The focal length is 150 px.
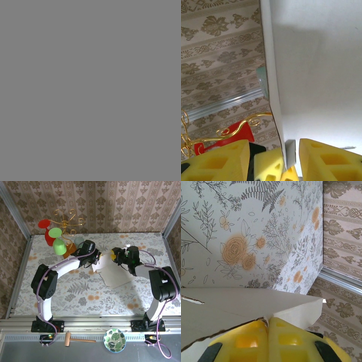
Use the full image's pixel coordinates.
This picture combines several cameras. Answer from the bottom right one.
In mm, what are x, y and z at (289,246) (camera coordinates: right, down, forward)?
(42, -57, 343)

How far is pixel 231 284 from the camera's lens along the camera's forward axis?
0.768 feet

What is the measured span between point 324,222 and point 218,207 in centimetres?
39.0

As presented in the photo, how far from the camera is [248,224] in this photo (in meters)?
0.212

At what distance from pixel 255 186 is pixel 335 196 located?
0.873ft

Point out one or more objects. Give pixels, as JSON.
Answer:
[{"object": "paper box", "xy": [219, 309]}]

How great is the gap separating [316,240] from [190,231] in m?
0.394

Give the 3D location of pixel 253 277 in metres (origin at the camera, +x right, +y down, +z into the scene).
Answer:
(-0.034, 0.012, 0.277)

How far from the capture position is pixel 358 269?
56.9 cm

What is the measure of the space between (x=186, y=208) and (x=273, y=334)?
14.3 centimetres

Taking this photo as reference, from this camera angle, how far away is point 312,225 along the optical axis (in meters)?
0.397

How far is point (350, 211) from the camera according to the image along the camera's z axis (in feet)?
1.277

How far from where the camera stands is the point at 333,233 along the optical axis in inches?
19.11

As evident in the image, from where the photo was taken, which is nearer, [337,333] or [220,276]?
[220,276]

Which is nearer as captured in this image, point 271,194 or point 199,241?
point 199,241

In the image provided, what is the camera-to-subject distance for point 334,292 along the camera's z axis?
0.672m

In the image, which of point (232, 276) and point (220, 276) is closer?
point (220, 276)

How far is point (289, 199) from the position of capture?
269mm
